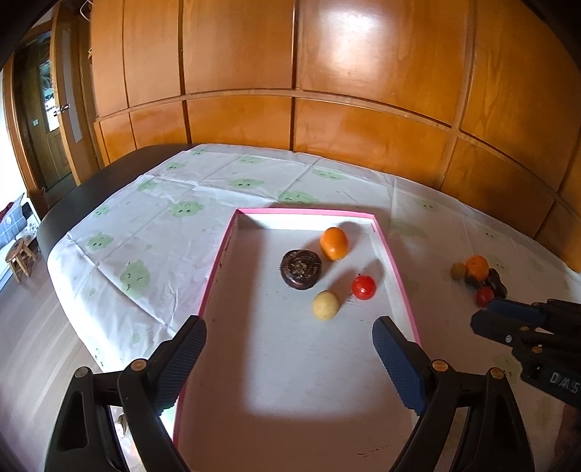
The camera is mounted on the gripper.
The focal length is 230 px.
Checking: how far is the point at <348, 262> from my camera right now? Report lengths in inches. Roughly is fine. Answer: 10
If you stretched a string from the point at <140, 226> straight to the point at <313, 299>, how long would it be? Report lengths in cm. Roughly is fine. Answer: 30
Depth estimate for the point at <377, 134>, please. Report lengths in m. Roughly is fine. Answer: 0.46
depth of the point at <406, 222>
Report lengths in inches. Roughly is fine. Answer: 13
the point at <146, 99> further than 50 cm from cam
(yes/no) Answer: yes
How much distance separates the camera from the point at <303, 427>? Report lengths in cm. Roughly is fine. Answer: 13
